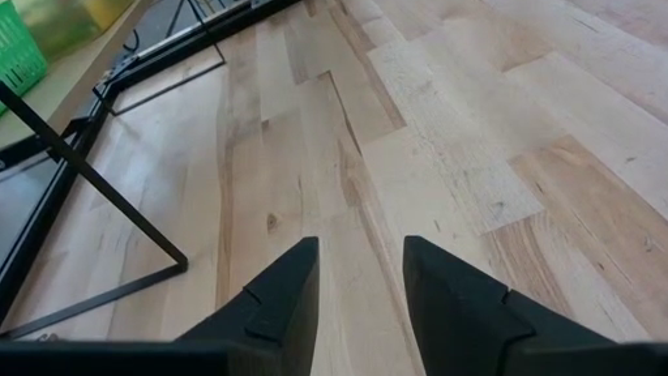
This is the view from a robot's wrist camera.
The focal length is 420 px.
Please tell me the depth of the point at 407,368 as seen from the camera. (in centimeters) Roughly 21.1 centimeters.
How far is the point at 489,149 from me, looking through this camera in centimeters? Roughly 29.1 centimeters.
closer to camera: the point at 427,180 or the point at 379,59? The point at 427,180.
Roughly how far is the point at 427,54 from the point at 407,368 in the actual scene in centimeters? Roughly 30.2 centimeters.
